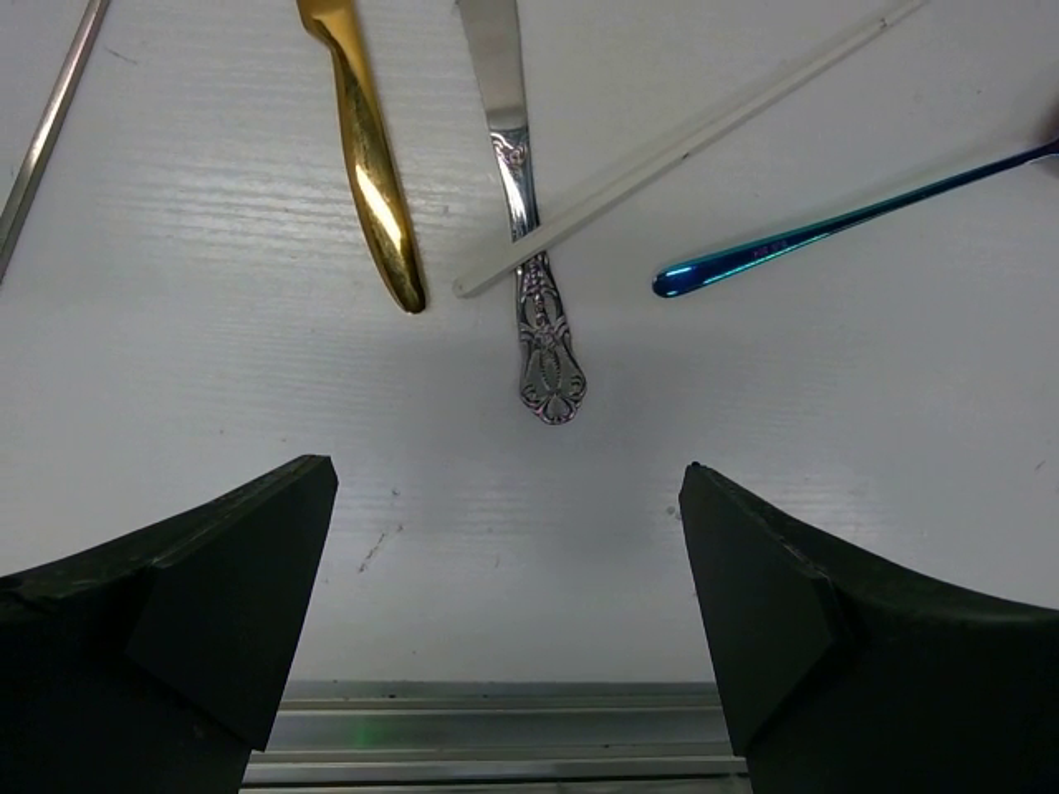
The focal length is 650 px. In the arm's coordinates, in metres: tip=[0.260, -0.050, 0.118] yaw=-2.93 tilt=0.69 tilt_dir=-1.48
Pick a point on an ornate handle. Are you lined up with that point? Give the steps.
Ornate handle: pixel (553, 384)
Going straight down, the gripper lands at: (489, 390)
Offset right in the picture ≈ 0.025 m
Offset up in the picture ≈ 0.002 m
Picture right, in the arm's axes = (cos(yaw), sin(yaw)) = (cos(-2.93), sin(-2.93)) = (-0.978, -0.210)
Picture up, in the arm's axes = (-sin(yaw), cos(yaw)) = (0.210, -0.978)
Move = offset right × picture right + offset up × picture up = 0.025 × (-0.978, -0.210) + 0.002 × (0.210, -0.978) = (-0.024, -0.007) m
Target = tip + move = (0.260, -0.050) + (-0.024, -0.007) = (0.236, -0.057) m
Length of the move = √((-0.024)² + (-0.007)²) = 0.025 m
Lined up (within 0.02 m)? 0.025 ≥ 0.02, so no
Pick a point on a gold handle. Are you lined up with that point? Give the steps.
Gold handle: pixel (384, 214)
Going straight down, the gripper lands at: (489, 390)
Offset right in the picture ≈ -0.038 m
Offset up in the picture ≈ 0.066 m
Picture right, in the arm's axes = (cos(yaw), sin(yaw)) = (cos(-2.93), sin(-2.93)) = (-0.978, -0.210)
Picture up, in the arm's axes = (-sin(yaw), cos(yaw)) = (0.210, -0.978)
Move = offset right × picture right + offset up × picture up = -0.038 × (-0.978, -0.210) + 0.066 × (0.210, -0.978) = (0.051, -0.057) m
Target = tip + move = (0.260, -0.050) + (0.051, -0.057) = (0.311, -0.107) m
Length of the move = √(0.051² + (-0.057)²) = 0.076 m
Lined up (within 0.02 m)? 0.076 ≥ 0.02, so no
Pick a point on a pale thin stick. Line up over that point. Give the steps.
Pale thin stick: pixel (616, 182)
Going straight down, the gripper lands at: (489, 390)
Offset right in the picture ≈ 0.048 m
Offset up in the picture ≈ 0.079 m
Picture right, in the arm's axes = (cos(yaw), sin(yaw)) = (cos(-2.93), sin(-2.93)) = (-0.978, -0.210)
Picture up, in the arm's axes = (-sin(yaw), cos(yaw)) = (0.210, -0.978)
Move = offset right × picture right + offset up × picture up = 0.048 × (-0.978, -0.210) + 0.079 × (0.210, -0.978) = (-0.030, -0.087) m
Target = tip + move = (0.260, -0.050) + (-0.030, -0.087) = (0.230, -0.137) m
Length of the move = √((-0.030)² + (-0.087)²) = 0.092 m
Lined up before the move (within 0.02 m)? 0.092 ≥ 0.02, so no
